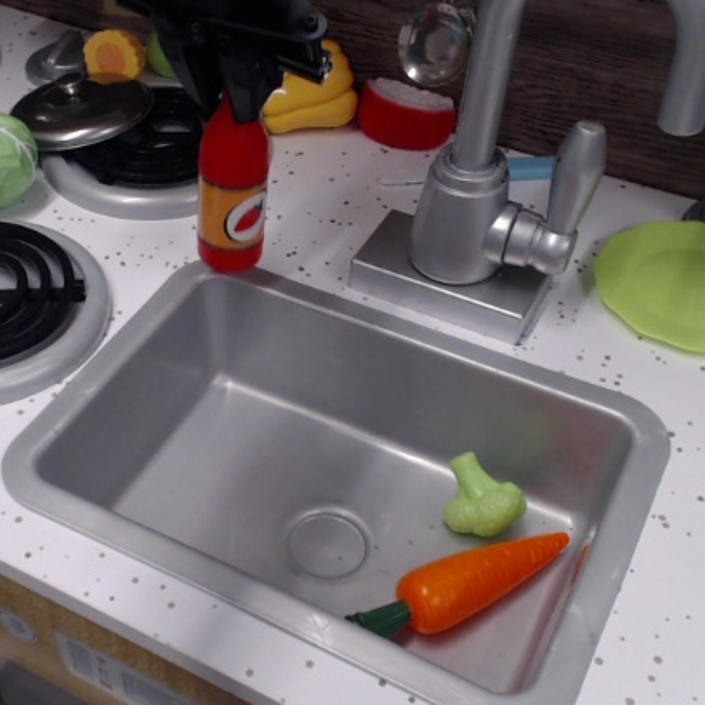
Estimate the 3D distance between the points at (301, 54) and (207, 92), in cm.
6.7
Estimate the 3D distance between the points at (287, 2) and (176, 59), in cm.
6.1
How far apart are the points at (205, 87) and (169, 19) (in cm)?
4.5
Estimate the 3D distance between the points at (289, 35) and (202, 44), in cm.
6.1
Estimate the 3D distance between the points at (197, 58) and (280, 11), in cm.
5.7
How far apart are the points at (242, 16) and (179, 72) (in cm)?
5.5
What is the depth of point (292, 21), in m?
0.410
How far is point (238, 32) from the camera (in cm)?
43.4
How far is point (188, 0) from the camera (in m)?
0.413
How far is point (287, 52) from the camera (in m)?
0.427
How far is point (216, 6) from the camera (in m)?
0.406
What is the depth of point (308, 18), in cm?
40.9
